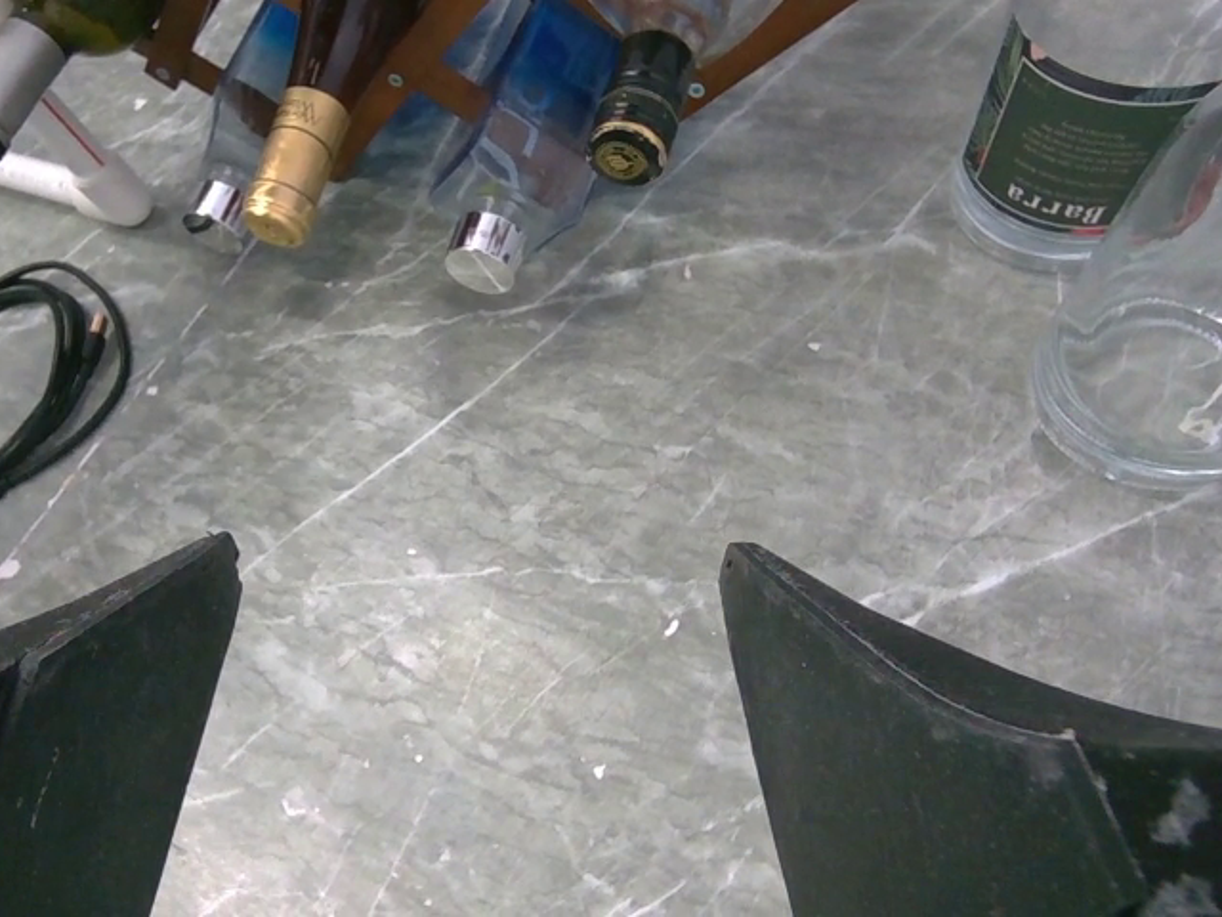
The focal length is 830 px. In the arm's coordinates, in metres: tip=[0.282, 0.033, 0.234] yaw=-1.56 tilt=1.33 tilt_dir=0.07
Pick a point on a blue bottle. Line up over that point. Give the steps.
Blue bottle: pixel (512, 190)
Spot straight below the gripper: (624, 727)
Offset right in the image ≈ -0.025 m
Offset up in the image ≈ 0.219 m
Image right, in the arm's axes = (cos(yaw), sin(yaw)) = (cos(-1.56), sin(-1.56)) = (0.011, -1.000)
Image up, in the arm's axes = (-sin(yaw), cos(yaw)) = (1.000, 0.011)
Move = offset right × image right + offset up × image up = -0.025 × (0.011, -1.000) + 0.219 × (1.000, 0.011) = (0.219, 0.027) m
Target = tip + move = (0.282, 0.033) + (0.219, 0.027) = (0.501, 0.060) m
Distance to move = √(0.219² + 0.027²) = 0.221 m
Lined up already (within 0.02 m)? 0.221 ≥ 0.02, so no
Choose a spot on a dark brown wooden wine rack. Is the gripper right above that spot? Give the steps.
Dark brown wooden wine rack: pixel (417, 71)
Spot straight below the gripper: (624, 727)
Offset right in the image ≈ -0.073 m
Offset up in the image ≈ 0.306 m
Image right, in the arm's axes = (cos(yaw), sin(yaw)) = (cos(-1.56), sin(-1.56)) = (0.011, -1.000)
Image up, in the arm's axes = (-sin(yaw), cos(yaw)) = (1.000, 0.011)
Move = offset right × image right + offset up × image up = -0.073 × (0.011, -1.000) + 0.306 × (1.000, 0.011) = (0.305, 0.076) m
Target = tip + move = (0.282, 0.033) + (0.305, 0.076) = (0.587, 0.109) m
Distance to move = √(0.305² + 0.076²) = 0.314 m
Lined up (within 0.02 m)? 0.314 ≥ 0.02, so no
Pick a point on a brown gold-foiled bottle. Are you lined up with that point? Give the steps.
Brown gold-foiled bottle: pixel (342, 52)
Spot straight below the gripper: (624, 727)
Offset right in the image ≈ -0.089 m
Offset up in the image ≈ 0.267 m
Image right, in the arm's axes = (cos(yaw), sin(yaw)) = (cos(-1.56), sin(-1.56)) = (0.011, -1.000)
Image up, in the arm's axes = (-sin(yaw), cos(yaw)) = (1.000, 0.011)
Move = offset right × image right + offset up × image up = -0.089 × (0.011, -1.000) + 0.267 × (1.000, 0.011) = (0.266, 0.092) m
Target = tip + move = (0.282, 0.033) + (0.266, 0.092) = (0.548, 0.125) m
Distance to move = √(0.266² + 0.092²) = 0.281 m
Lined up (within 0.02 m)? 0.281 ≥ 0.02, so no
